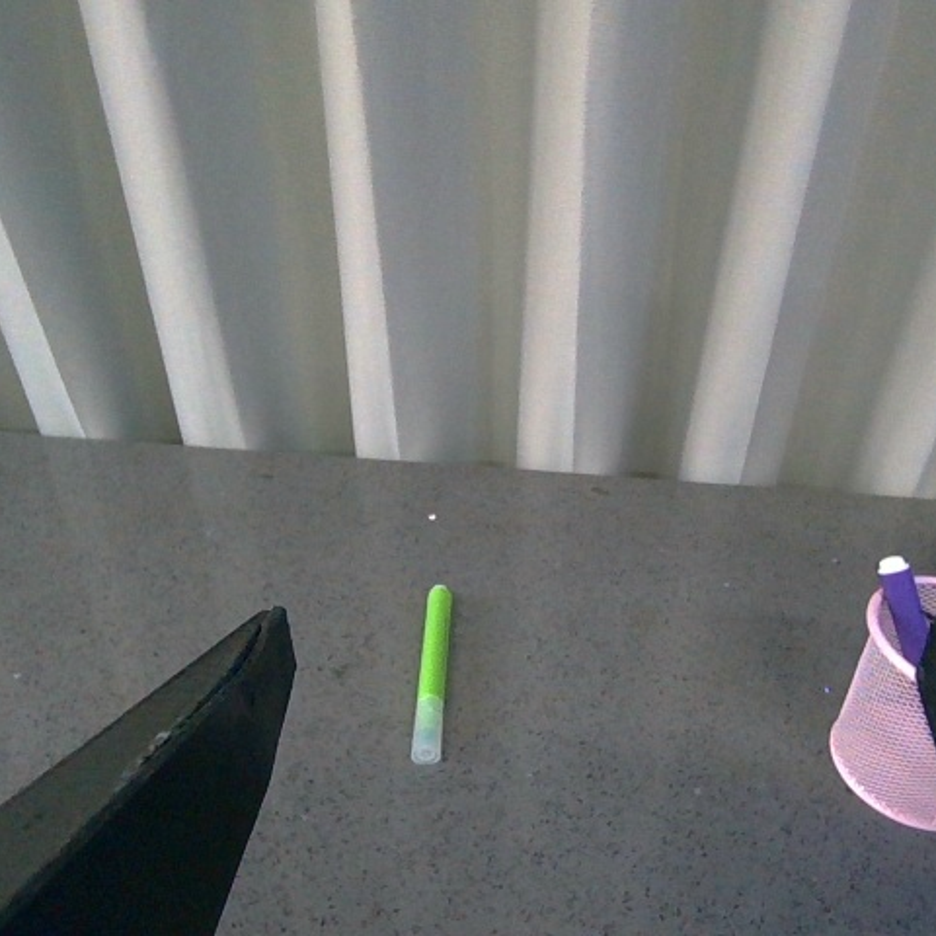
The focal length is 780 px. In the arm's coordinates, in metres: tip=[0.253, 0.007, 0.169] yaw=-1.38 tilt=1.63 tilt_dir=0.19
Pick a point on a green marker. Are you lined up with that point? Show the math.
Green marker: at (428, 673)
Where the gripper would land if lowered vertically: below the image
Gap right in the image ≈ -0.059 m
Gap up in the image ≈ 0.277 m
Image right, in the arm's axes = (cos(yaw), sin(yaw)) = (cos(-1.38), sin(-1.38)) = (0.190, -0.982)
Image up, in the arm's axes = (-sin(yaw), cos(yaw)) = (0.982, 0.190)
Move = gap right × image right + gap up × image up = -0.059 × (0.190, -0.982) + 0.277 × (0.982, 0.190) = (0.261, 0.111) m
New position = tip + move = (0.253, 0.007) + (0.261, 0.111) = (0.514, 0.118) m
Distance to move = √(0.261² + 0.111²) = 0.284 m
Lined up (within 0.02 m)? 0.284 ≥ 0.02, so no
